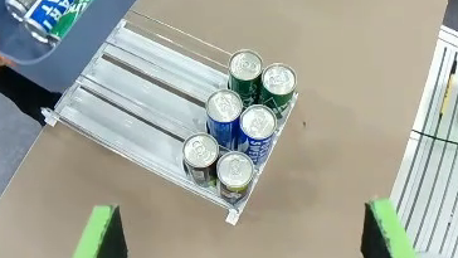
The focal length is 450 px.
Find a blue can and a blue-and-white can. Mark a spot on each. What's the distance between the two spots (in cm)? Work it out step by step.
Blue can: pixel (224, 105), depth ≈ 63.7 cm
Blue-and-white can: pixel (258, 120), depth ≈ 63.1 cm
Gap in the image plane ≈ 5.2 cm
Depth gap = 63.7 - 63.1 = 0.6 cm
Distance = sqrt(gap in the image plane^2 + depth gap^2) = sqrt(5.2^2 + 0.6^2) = 5.2 cm
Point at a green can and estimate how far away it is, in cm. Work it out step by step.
Position in the image: (244, 63)
Edges: (229, 78), (261, 78)
Apparent size = 261 - 229 = 32 px
Actual size ≈ 4.6 cm
Depth = focal length * actual size / apparent size = 450 * 4.6 / 32 = 64.7 cm
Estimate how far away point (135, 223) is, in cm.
68.8
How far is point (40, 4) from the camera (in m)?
0.607
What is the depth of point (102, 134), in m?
0.751
